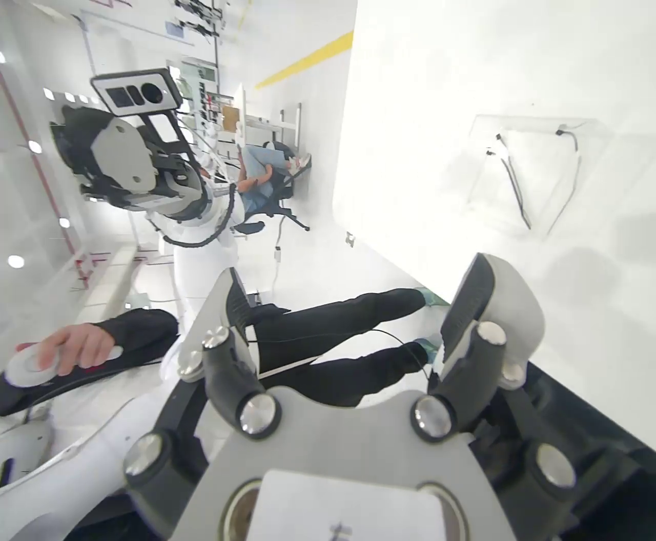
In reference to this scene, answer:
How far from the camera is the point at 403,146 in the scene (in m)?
0.35

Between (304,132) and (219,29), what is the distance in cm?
539.1

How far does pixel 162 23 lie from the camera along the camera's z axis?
4.84 meters

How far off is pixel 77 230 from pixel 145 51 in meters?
4.26

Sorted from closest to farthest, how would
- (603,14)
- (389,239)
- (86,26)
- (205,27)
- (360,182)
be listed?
(603,14)
(389,239)
(360,182)
(86,26)
(205,27)

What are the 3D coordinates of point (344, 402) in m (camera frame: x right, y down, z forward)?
(-0.011, 0.476, 0.722)

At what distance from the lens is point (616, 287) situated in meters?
0.17

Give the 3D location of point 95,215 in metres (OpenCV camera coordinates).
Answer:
(-5.885, -0.868, 5.313)

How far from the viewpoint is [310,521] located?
0.144ft

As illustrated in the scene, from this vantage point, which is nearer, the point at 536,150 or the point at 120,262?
the point at 536,150

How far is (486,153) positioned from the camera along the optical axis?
24.5 centimetres

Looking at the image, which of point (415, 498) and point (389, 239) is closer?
point (415, 498)

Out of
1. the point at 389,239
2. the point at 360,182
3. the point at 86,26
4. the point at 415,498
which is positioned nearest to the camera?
the point at 415,498

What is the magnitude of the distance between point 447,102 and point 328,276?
2.06 meters

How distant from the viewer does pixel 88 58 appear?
4516mm

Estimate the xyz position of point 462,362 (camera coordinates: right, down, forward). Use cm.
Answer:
(3.5, 3.4, 7.0)

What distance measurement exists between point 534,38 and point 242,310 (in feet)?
1.06

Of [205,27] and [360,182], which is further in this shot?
[205,27]

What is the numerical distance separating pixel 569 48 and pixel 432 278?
0.820 feet

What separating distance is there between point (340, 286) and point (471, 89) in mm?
1908

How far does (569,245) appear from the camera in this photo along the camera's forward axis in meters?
0.19

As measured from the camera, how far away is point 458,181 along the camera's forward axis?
10.77 inches

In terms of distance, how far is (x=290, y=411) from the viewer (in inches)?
2.43
